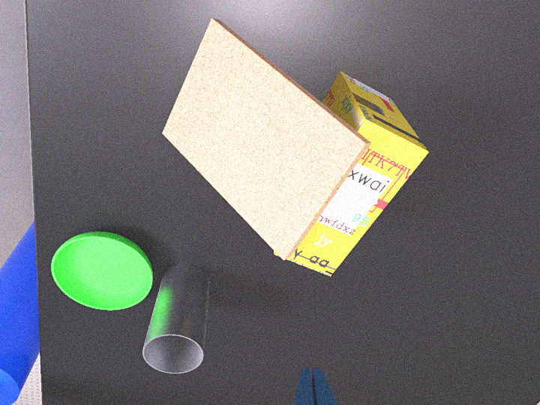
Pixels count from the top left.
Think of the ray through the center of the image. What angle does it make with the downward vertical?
~33°.
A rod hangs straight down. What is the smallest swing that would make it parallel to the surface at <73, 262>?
~90°.
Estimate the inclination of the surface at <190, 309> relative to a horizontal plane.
~89°.
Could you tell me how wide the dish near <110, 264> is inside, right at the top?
~8 cm.
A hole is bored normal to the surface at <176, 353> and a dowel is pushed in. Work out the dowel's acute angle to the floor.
~1°.
